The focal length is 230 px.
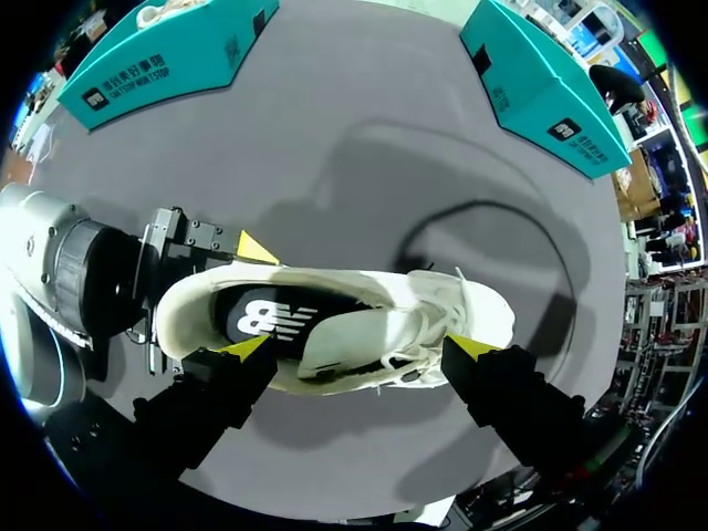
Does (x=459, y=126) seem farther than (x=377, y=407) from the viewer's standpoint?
Yes

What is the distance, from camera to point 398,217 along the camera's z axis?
0.234 metres

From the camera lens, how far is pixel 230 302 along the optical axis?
157 mm

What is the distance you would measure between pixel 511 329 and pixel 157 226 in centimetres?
31.7

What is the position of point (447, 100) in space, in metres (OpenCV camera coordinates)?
(0.128, -0.224, 0.268)

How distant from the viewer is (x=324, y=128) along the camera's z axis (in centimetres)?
23.2

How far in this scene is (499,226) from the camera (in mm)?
256

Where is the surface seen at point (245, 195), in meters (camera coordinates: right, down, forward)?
(-0.114, -0.060, 0.211)

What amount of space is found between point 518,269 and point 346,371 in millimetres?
250

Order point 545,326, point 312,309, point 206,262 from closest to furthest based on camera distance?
point 312,309
point 206,262
point 545,326

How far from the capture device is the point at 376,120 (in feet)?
0.801

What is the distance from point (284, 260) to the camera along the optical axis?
0.693ft

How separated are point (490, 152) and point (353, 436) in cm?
39.8

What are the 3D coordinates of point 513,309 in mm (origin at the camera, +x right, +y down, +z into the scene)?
(199, 70, 248)

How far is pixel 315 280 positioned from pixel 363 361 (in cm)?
6.5

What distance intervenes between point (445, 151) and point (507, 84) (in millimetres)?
185

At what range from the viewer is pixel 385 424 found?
0.206 meters

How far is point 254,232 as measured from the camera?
0.209 m

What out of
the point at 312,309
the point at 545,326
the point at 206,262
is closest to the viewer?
the point at 312,309

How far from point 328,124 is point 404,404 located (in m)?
0.320

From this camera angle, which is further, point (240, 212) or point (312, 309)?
point (240, 212)

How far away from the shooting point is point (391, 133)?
0.804 feet

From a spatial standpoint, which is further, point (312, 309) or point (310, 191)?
point (310, 191)
